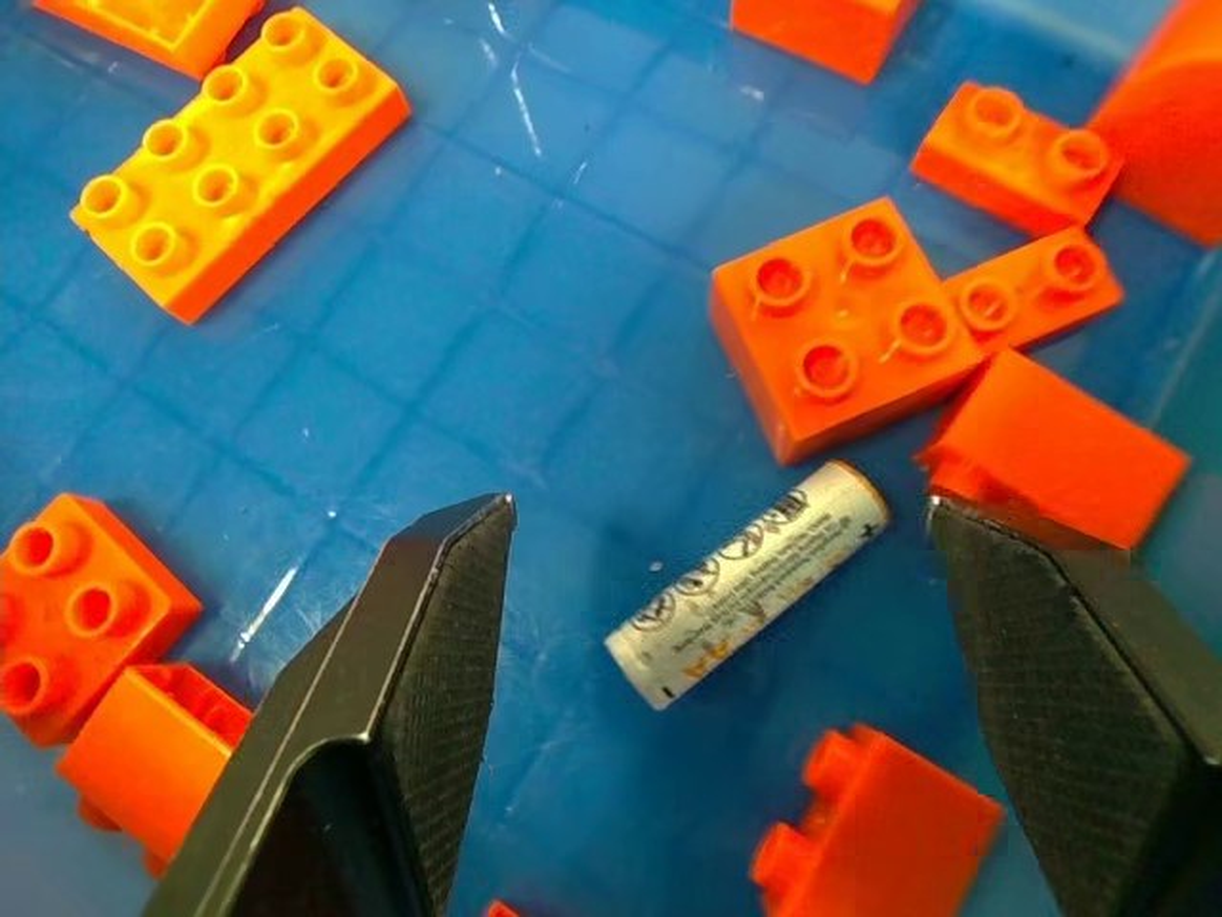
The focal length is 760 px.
**The battery, length end to end?
1) 0.05 m 2) 0.17 m 3) 0.09 m 4) 0.33 m**
1)

**For this image, determine the depth of the battery.
1) 0.20 m 2) 0.12 m 3) 0.07 m**
2)

